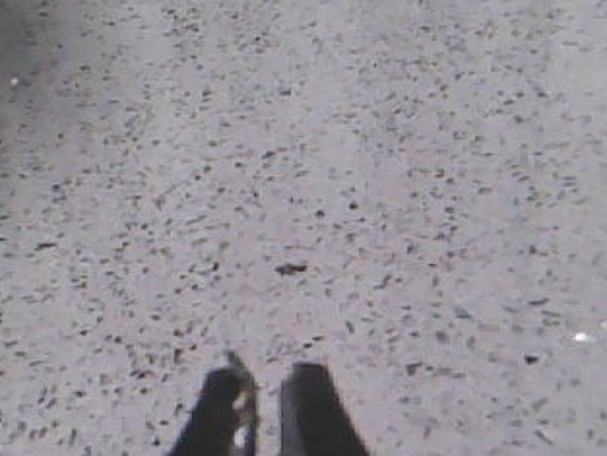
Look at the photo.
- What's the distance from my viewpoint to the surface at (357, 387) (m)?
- 0.169 metres.
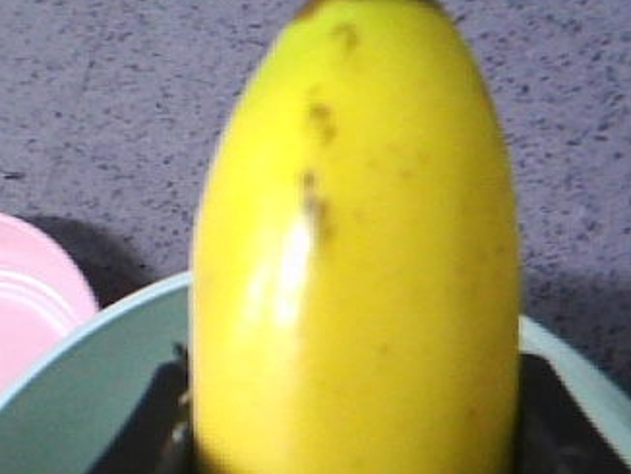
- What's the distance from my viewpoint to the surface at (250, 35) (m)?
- 0.377 metres.
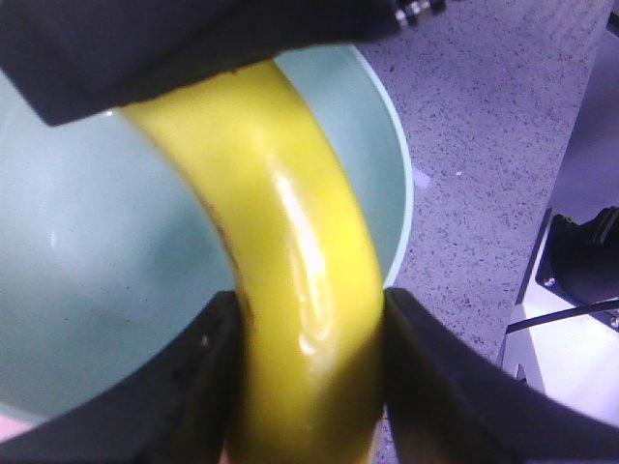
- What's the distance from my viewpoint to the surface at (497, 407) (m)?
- 0.065 metres.
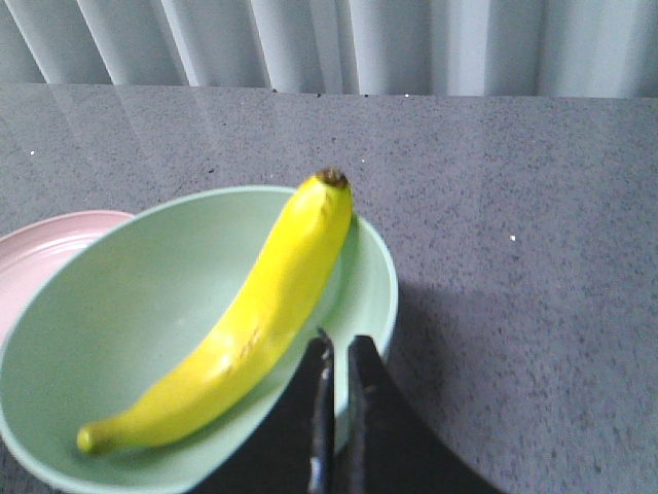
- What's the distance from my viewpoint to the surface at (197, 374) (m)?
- 0.278 metres.
